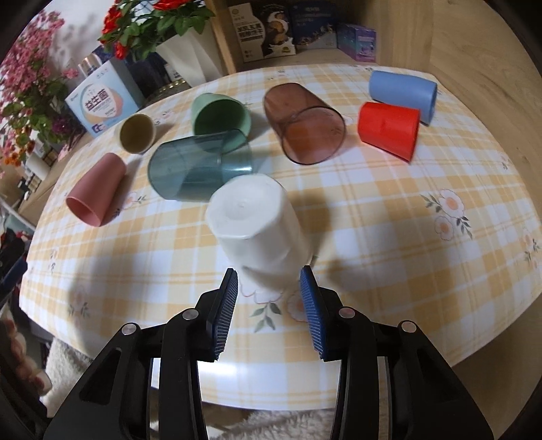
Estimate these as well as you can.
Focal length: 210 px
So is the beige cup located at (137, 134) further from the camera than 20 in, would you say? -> no
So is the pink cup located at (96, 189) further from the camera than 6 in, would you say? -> yes
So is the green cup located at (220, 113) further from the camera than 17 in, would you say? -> no
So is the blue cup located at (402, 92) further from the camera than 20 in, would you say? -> no
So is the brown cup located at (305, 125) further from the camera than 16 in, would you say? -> no
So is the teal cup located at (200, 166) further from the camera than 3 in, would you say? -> yes
